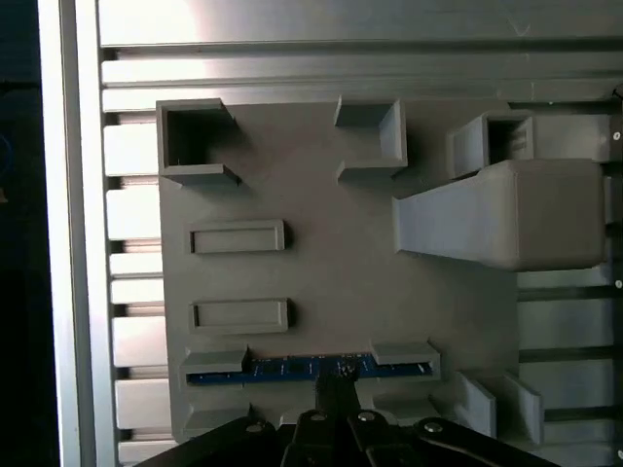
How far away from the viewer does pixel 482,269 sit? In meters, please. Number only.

0.238

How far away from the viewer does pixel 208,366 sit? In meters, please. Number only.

0.211

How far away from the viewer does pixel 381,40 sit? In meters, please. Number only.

0.239

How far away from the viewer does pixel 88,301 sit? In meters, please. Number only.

0.240

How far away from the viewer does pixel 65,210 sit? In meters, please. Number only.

0.236

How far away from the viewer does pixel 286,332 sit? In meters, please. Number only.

0.235

